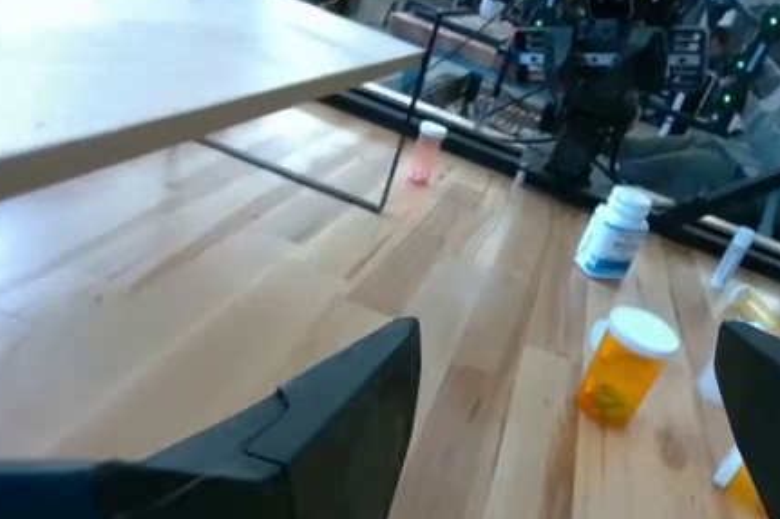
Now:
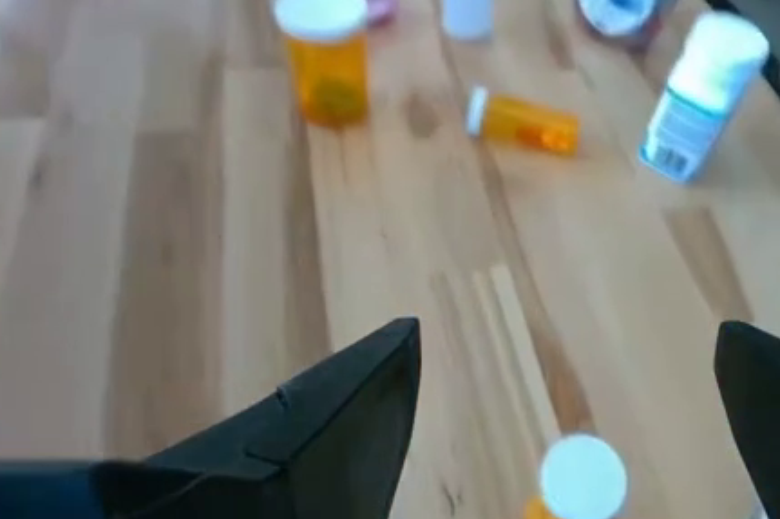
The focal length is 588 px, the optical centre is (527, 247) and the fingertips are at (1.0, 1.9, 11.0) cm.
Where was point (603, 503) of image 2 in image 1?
out of view
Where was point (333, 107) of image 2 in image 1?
[606, 408]
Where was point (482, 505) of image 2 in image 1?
out of view
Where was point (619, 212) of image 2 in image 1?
out of view
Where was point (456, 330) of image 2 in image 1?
out of view
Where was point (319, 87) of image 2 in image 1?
[600, 388]
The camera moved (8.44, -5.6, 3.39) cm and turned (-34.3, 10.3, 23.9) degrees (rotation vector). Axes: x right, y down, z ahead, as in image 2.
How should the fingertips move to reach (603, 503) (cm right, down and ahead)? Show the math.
Same point in image 1: out of view, so can't triangulate
Depth by eye ≈ 18.1 cm
Right of the camera = (x - centre x) * depth / focal length = (603 - 527) * 18.1 / 588 = 2.3 cm
Down from the camera = (y - centre y) * depth / focal length = (503 - 247) * 18.1 / 588 = 7.9 cm
Offset = (right, down, depth) - fingertips = (2.3, 7.9, 18.1) - (1.0, 1.9, 11.0) = (1.3, 6.0, 7.1) cm
If I closed now, would that point be between the fingertips? no
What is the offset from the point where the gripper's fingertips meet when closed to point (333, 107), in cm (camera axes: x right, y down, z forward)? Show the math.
Same point in image 1: (606, 408)
Lens distortion: small
Corrected for the turn = (606, 408) rotated by (34.3, -10.3, -23.9) degrees = (484, 30)
Shift in x = 484 - 333 = 151 px
Pixels from centre = 484 - 527 = -43 px
Depth = (focal length * move right - pixels from centre * move ahead) / shift = (588 * 8.44 - (-43) * 3.39) / 151 = (4962.72 - (-145.77)) / 151 = 5108.49 / 151 = 33.8 cm
Right of the camera = (x - centre x) * depth / focal length = (333 - 527) * 33.8 / 588 = -11.2 cm
Down from the camera = (y - centre y) * depth / focal length = (107 - 247) * 33.8 / 588 = -8.0 cm
Offset = (right, down, depth) - fingertips = (-11.2, -8.0, 33.8) - (1.0, 1.9, 11.0) = (-12.2, -9.9, 22.8) cm
If I closed now, would that point be between the fingertips? no
